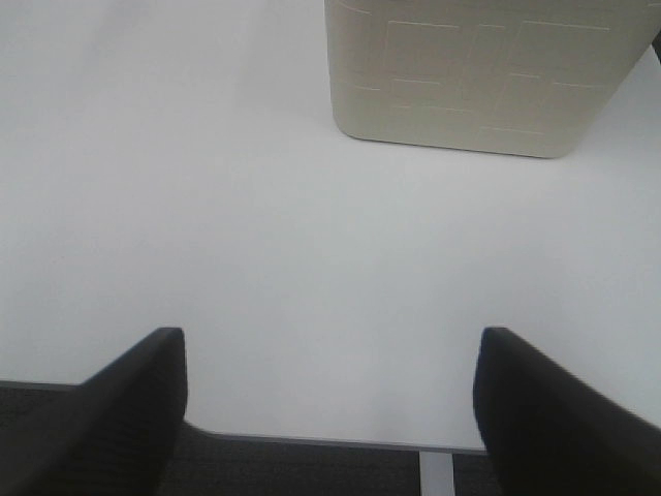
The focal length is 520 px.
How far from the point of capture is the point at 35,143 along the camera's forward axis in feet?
1.509

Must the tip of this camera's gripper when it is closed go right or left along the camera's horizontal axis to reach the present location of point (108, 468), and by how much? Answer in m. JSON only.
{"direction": "left", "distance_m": 0.035}

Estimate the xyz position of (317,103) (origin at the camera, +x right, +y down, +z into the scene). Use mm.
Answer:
(-12, -121, 494)

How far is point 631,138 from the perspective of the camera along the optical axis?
473 millimetres

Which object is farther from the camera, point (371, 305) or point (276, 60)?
point (276, 60)

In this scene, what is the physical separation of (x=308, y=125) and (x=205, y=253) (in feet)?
0.516

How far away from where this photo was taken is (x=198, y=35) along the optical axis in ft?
1.783

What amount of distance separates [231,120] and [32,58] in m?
0.220

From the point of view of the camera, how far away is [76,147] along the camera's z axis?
0.459 metres

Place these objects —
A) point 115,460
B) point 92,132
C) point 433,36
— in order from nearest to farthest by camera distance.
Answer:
point 115,460, point 433,36, point 92,132

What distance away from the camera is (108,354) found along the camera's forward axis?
0.360m

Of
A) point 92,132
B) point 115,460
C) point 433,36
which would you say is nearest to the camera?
point 115,460

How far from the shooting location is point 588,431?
0.077m

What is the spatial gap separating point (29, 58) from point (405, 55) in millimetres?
387

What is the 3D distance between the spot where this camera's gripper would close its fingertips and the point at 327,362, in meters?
0.245

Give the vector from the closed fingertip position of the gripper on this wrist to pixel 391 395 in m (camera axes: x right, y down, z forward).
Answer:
(0.041, 0.079, 0.226)

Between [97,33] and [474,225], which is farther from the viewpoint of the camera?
[97,33]

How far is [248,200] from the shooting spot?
0.432 metres

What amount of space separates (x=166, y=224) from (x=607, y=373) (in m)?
0.343

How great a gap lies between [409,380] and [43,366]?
0.815ft

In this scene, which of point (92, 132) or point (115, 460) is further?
point (92, 132)

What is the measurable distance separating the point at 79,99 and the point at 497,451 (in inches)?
19.56

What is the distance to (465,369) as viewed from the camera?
0.356 metres

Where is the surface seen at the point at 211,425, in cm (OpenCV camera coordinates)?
(-7.7, 12.6, 33.5)

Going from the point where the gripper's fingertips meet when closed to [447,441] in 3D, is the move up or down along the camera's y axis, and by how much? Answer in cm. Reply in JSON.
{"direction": "down", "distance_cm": 10.4}

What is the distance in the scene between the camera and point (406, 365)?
0.357 meters

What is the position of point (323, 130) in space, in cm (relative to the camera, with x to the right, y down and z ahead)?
(-0.6, -9.2, 47.5)
